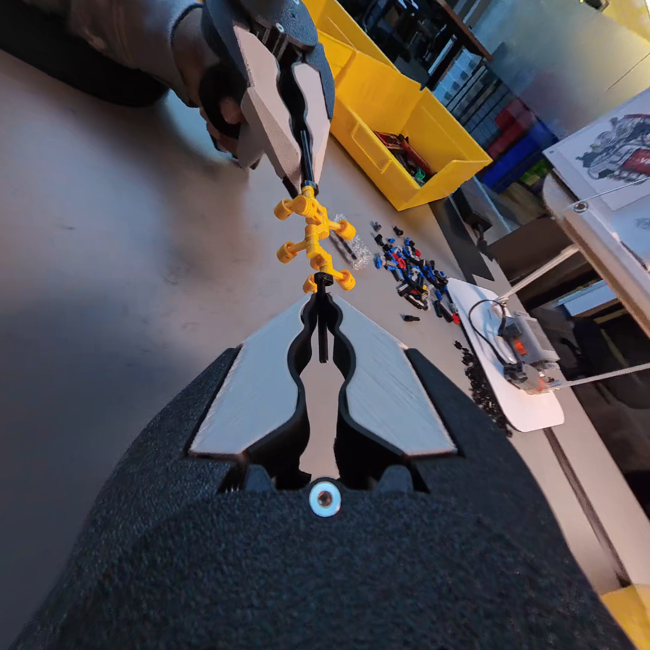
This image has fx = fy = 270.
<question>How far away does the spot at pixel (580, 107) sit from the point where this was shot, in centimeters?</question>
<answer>Roughly 325.3 centimeters.</answer>
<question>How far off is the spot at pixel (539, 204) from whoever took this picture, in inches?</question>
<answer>Estimated at 196.5 inches.</answer>
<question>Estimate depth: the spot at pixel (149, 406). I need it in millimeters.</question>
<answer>The depth is 149 millimeters.</answer>
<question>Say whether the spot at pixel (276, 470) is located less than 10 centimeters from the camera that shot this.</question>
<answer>Yes</answer>
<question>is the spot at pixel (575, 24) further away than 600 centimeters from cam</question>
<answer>No</answer>
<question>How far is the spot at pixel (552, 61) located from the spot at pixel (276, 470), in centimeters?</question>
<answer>Roughly 568.2 centimeters in a straight line.</answer>
